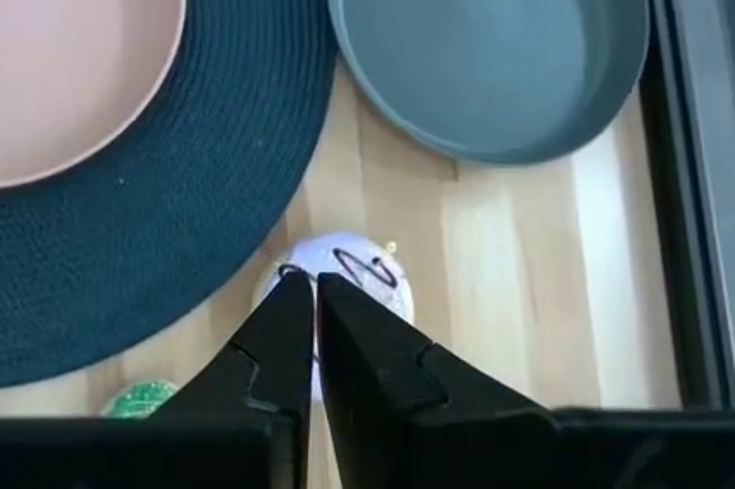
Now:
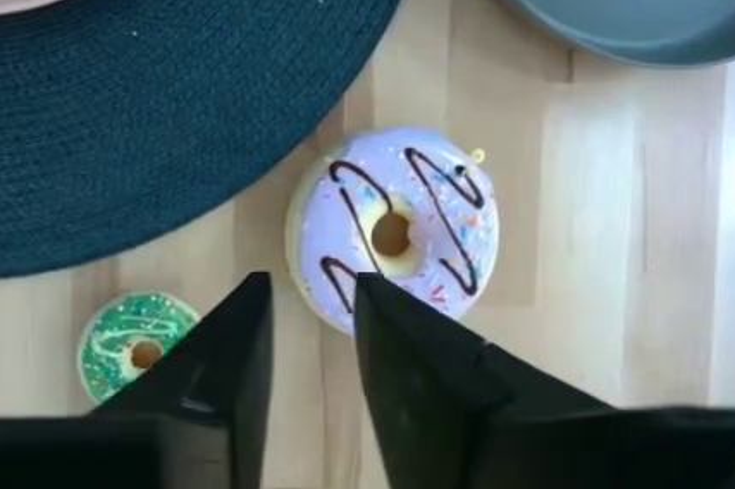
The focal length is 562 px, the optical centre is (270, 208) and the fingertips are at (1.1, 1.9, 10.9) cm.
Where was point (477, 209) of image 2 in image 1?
[393, 288]
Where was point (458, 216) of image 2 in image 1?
[379, 295]
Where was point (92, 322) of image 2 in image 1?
[106, 409]
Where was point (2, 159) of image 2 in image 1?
[25, 288]
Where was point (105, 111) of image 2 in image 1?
[103, 242]
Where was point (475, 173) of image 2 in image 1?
[389, 261]
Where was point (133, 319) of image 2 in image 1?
[139, 403]
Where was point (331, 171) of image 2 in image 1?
[279, 272]
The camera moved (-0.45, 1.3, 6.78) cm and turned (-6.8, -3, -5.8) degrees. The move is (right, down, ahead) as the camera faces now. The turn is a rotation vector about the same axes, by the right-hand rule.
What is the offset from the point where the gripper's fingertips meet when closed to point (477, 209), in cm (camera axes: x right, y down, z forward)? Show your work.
In image 1: (393, 288)
Lens distortion: small
Corrected for the turn = (393, 288) rotated by (6.8, 3, 5.8) degrees = (417, 235)
Shift in x = 417 - 477 = -60 px
Pixels from centre = 417 - 270 = 147 px
Depth = (focal length * move right - pixels from centre * move ahead) / shift = (562 * (-0.45) - 147 * 6.78) / (-60) = (-252.9 - 996.66) / (-60) = -1249.56 / (-60) = 20.8 cm
Right of the camera = (x - centre x) * depth / focal length = (477 - 270) * 20.8 / 562 = 7.7 cm
Down from the camera = (y - centre y) * depth / focal length = (209 - 208) * 20.8 / 562 = 0.0 cm
From the fingertips = (right, down, depth) - fingertips = (7.7, 0.0, 20.8) - (1.1, 1.9, 10.9) = (6.6, -1.9, 9.9) cm
Would closing now pinch that exact spot? no
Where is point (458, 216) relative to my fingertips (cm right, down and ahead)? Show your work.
In image 1: (379, 295)
Lens distortion: small
Corrected for the turn = (379, 295) rotated by (6.8, 3, 5.8) degrees = (402, 240)
Shift in x = 402 - 458 = -56 px
Pixels from centre = 402 - 270 = 132 px
Depth = (focal length * move right - pixels from centre * move ahead) / shift = (562 * (-0.45) - 132 * 6.78) / (-56) = (-252.9 - 894.96) / (-56) = -1147.86 / (-56) = 20.5 cm
Right of the camera = (x - centre x) * depth / focal length = (458 - 270) * 20.5 / 562 = 6.9 cm
Down from the camera = (y - centre y) * depth / focal length = (216 - 208) * 20.5 / 562 = 0.3 cm
From the fingertips = (right, down, depth) - fingertips = (6.9, 0.3, 20.5) - (1.1, 1.9, 10.9) = (5.8, -1.6, 9.6) cm
Would closing now pinch that exact spot? no
